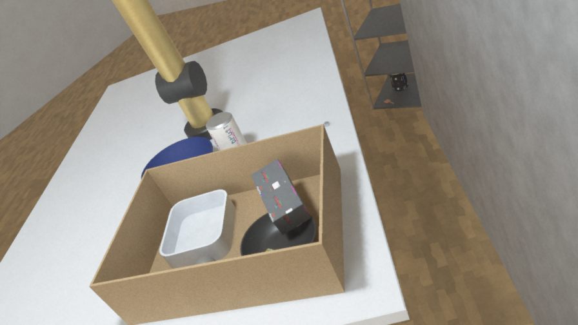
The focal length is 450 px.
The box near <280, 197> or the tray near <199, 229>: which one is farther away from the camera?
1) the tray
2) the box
1)

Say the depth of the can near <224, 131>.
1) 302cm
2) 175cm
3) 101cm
3)

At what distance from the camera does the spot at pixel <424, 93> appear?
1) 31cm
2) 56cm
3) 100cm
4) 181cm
4)

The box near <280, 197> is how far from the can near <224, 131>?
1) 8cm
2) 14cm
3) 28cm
3)

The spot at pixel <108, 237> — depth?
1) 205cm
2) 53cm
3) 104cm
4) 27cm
3)

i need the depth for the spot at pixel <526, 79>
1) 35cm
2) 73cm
2)

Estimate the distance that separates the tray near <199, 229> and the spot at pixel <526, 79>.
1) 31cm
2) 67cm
2)

